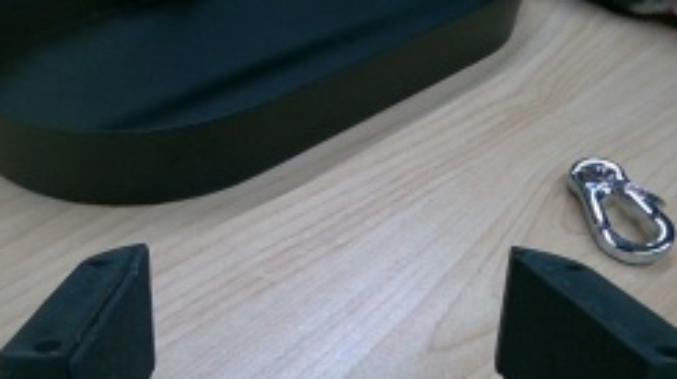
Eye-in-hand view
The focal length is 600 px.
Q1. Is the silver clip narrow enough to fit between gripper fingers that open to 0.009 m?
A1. No

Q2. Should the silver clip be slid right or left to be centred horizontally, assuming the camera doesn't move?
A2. Left

